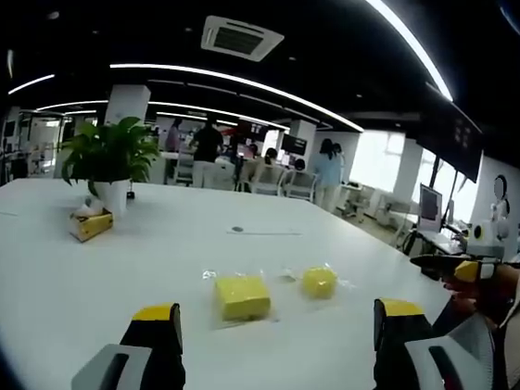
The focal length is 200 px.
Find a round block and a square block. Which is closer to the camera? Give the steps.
Round block: pixel (320, 281), depth ≈ 40.1 cm
Square block: pixel (243, 296), depth ≈ 30.1 cm
Comparison: 30.1 < 40.1
Answer: square block
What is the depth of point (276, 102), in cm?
535.2
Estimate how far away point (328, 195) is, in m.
3.929
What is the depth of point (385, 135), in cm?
478.2
